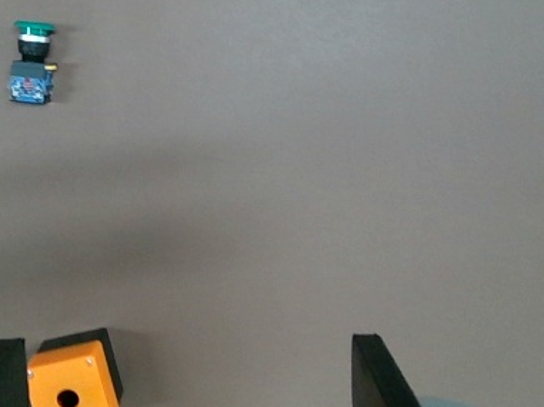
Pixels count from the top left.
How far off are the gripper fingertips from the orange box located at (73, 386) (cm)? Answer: Roughly 43.2 cm.
